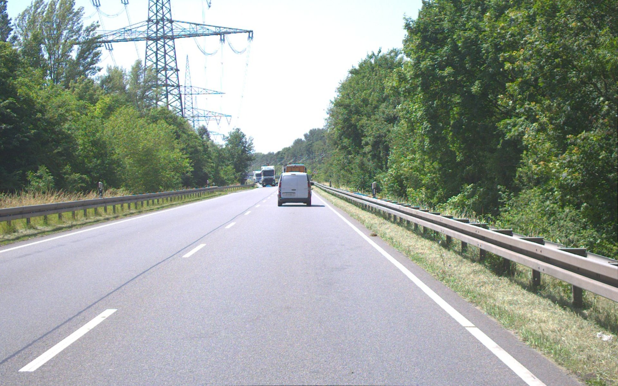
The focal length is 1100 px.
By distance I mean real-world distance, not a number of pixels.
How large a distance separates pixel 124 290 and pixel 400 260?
656 cm

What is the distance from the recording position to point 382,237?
87.2 feet

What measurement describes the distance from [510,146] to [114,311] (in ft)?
94.2

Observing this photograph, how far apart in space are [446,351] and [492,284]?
5220 millimetres

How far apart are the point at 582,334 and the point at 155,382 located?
416 centimetres

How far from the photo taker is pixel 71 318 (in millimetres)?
11676

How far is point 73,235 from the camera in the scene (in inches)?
1076

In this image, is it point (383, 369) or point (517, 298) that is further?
point (517, 298)

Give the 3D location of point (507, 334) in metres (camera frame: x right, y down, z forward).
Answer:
(1.93, 1.39, 10.58)

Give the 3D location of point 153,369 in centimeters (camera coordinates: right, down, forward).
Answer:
(-120, 140, 863)

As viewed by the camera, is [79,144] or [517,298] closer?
[517,298]

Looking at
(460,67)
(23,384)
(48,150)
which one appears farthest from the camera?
(48,150)

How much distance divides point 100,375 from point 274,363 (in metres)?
1.42

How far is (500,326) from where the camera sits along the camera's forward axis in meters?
10.9

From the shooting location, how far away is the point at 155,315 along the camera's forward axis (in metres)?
11.9

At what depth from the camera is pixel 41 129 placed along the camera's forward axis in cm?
5274

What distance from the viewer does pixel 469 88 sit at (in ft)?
135

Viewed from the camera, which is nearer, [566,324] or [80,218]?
[566,324]

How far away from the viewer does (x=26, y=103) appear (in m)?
53.0

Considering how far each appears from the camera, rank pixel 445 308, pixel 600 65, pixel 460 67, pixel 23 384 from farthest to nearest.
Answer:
1. pixel 460 67
2. pixel 600 65
3. pixel 445 308
4. pixel 23 384

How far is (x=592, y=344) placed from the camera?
973 centimetres

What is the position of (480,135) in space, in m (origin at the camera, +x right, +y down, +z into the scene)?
(6.82, -2.07, 43.35)

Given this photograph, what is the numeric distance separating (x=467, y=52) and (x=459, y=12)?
1508 millimetres
